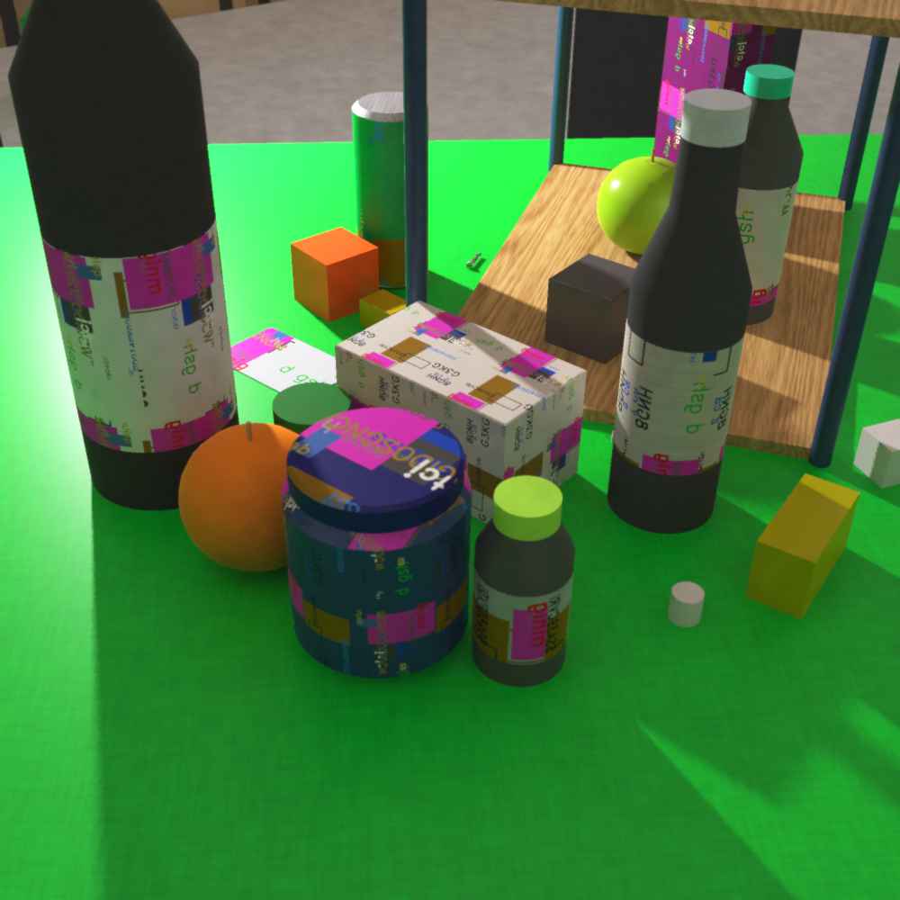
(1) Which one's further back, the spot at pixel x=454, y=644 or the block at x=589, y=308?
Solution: The block at x=589, y=308 is more distant.
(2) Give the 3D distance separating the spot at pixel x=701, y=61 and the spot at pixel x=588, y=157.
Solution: approx 21.8 centimetres
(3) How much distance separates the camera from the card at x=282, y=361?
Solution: That's 78.6 centimetres.
